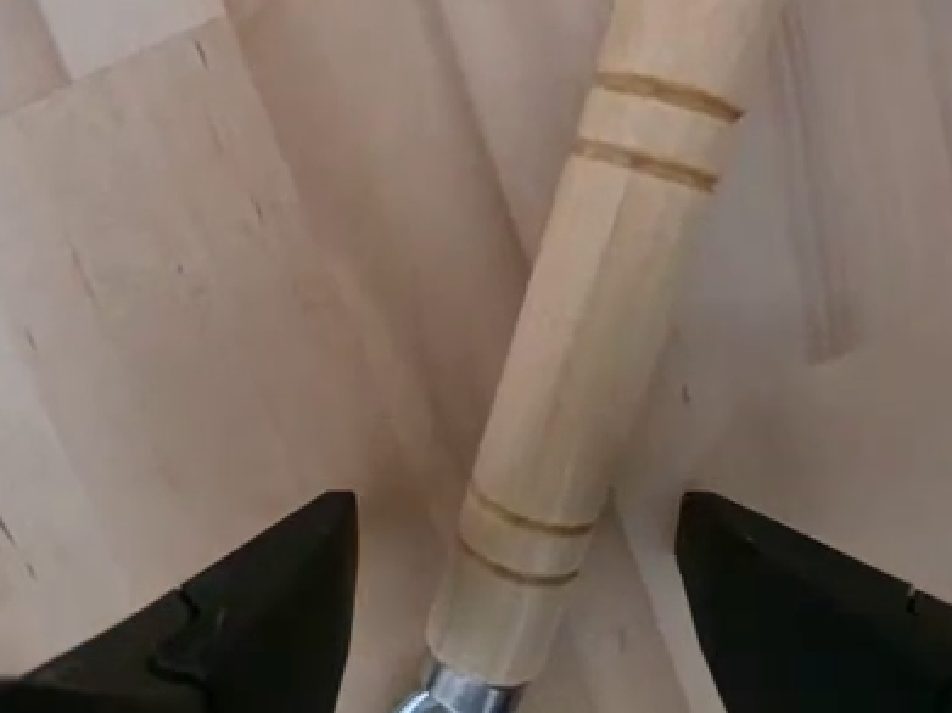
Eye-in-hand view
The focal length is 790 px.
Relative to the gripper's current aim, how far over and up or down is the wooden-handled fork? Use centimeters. Right by 0.4 cm, up by 2.2 cm
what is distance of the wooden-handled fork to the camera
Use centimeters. 9.2 cm
